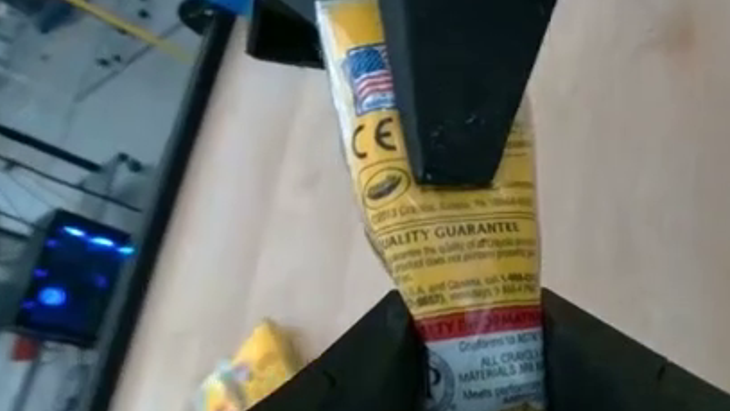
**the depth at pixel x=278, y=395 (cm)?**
6.7

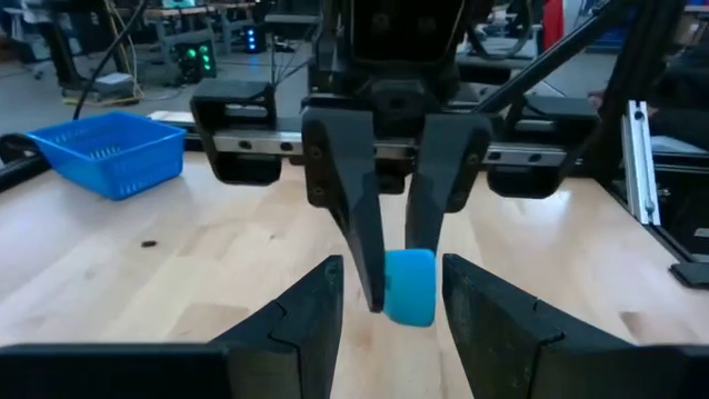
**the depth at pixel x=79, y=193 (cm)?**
40.9

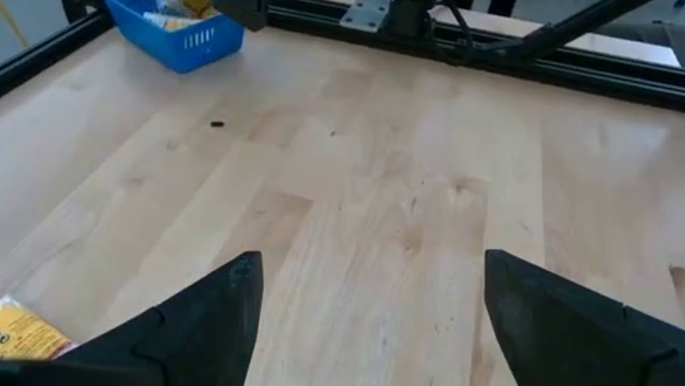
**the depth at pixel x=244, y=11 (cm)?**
40.0

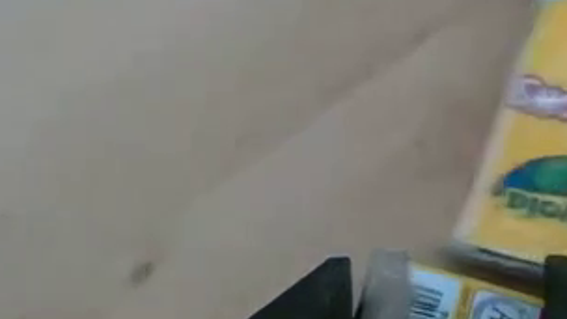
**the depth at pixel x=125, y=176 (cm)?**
12.5

